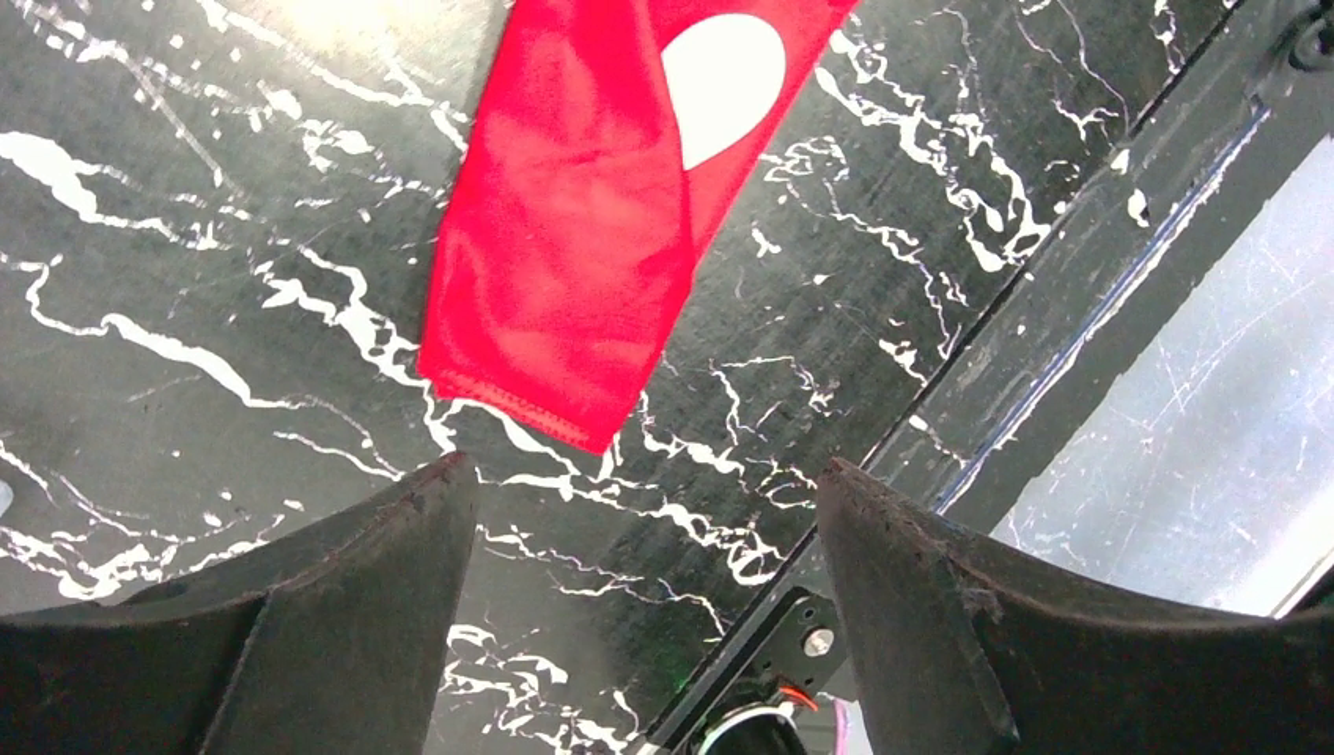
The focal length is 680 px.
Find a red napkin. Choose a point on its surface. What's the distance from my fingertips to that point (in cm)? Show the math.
Where the fingertips would meet: pixel (643, 465), depth ~ 14.9 cm
Red napkin: pixel (590, 205), depth ~ 23.2 cm
Forward = object depth - fingertip depth = 23.2 - 14.9 = 8.3 cm
Right of the fingertips ~ -1.9 cm
Down from the fingertips ~ -7.9 cm
Total distance = sqrt(forward**2 + right**2 + down**2) = sqrt(8.3**2 + (-1.9)**2 + (-7.9)**2) = 11.6 cm
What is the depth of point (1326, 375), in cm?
50.3
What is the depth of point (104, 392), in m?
0.227
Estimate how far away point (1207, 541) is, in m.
0.540
